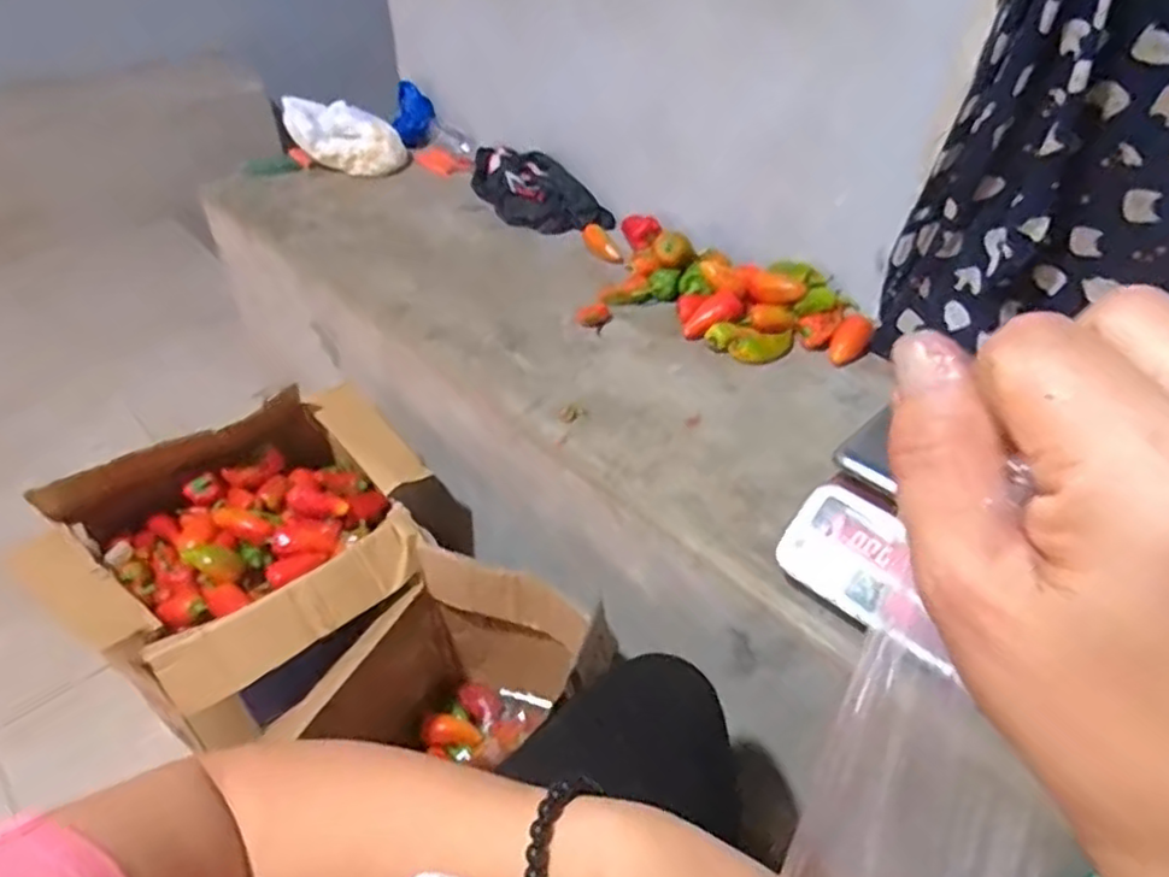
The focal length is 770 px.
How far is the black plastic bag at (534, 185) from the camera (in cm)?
128.2
